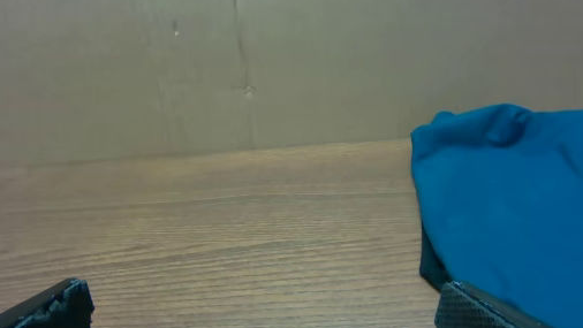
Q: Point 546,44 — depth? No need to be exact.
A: 57 cm
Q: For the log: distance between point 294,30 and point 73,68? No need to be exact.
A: 37 cm
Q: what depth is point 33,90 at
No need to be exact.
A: 61 cm
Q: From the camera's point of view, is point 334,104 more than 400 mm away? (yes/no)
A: yes
